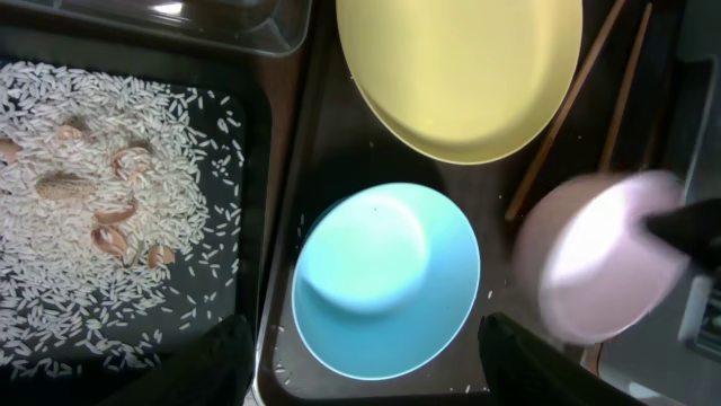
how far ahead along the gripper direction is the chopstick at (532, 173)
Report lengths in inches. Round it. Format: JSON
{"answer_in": 8}
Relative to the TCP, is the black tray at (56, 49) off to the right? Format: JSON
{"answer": false}
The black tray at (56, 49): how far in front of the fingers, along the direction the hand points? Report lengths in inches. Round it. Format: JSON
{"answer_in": 5}
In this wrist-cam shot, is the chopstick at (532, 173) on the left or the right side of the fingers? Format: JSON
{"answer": "right"}
